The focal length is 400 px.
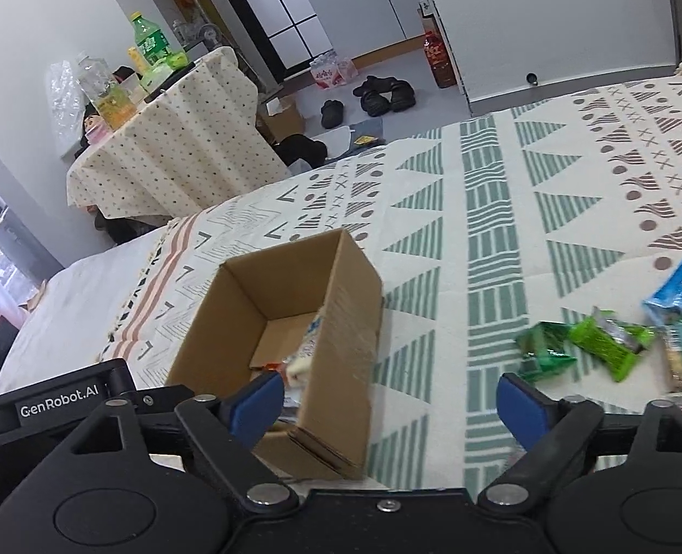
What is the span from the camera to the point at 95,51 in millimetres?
1392

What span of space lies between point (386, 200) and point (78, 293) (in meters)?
0.869

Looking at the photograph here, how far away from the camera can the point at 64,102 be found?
1.385 m

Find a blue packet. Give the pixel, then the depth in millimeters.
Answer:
(676, 296), 225 millimeters

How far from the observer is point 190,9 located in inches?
102.18

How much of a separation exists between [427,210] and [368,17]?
7.839ft

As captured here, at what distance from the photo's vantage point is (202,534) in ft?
0.150

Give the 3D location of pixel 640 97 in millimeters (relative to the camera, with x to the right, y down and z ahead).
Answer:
(411, -256, 409)

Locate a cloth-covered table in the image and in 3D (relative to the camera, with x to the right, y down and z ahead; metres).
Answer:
(171,149), at (-0.406, -0.295, 0.862)

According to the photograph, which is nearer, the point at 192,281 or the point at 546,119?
the point at 546,119

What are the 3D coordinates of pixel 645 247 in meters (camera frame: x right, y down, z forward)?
(0.272, -0.027, 0.288)

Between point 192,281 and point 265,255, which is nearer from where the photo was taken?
point 265,255

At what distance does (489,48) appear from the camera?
125.5 cm

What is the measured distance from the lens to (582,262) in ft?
1.043

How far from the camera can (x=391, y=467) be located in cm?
28.3

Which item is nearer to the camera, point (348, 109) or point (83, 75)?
point (83, 75)

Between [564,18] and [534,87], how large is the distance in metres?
0.315

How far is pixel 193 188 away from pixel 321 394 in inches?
32.20

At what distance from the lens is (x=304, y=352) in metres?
0.313
